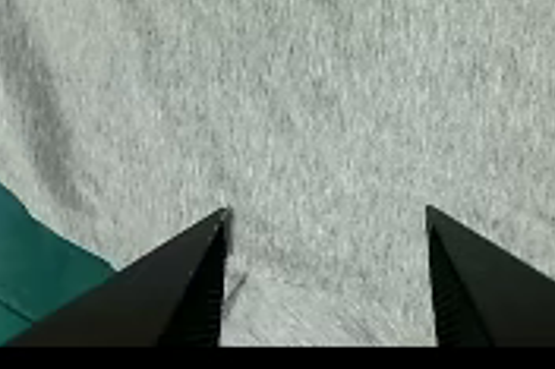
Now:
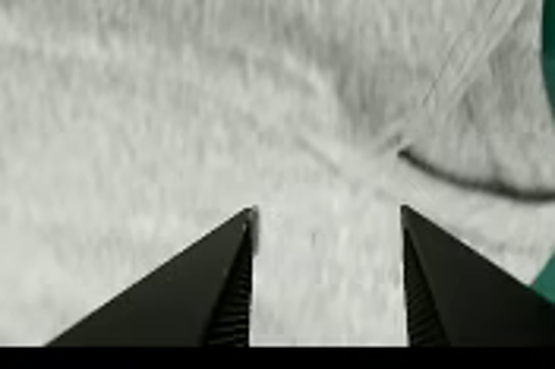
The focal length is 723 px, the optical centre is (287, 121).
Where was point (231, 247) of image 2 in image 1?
on the gripper
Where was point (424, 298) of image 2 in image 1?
on the gripper
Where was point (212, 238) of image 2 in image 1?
on the gripper
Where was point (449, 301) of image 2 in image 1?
on the gripper
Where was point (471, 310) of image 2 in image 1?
on the gripper
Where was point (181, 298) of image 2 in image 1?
on the gripper
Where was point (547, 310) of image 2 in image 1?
on the gripper
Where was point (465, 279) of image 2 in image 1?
on the gripper
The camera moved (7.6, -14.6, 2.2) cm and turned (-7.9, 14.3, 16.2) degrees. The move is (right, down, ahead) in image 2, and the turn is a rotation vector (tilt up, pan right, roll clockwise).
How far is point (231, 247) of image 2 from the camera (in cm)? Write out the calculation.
Same point in image 1: it moves with the camera, so can't triangulate
Depth ≈ 14.0 cm
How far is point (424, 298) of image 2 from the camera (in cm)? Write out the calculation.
Same point in image 1: it moves with the camera, so can't triangulate
Depth ≈ 15.3 cm
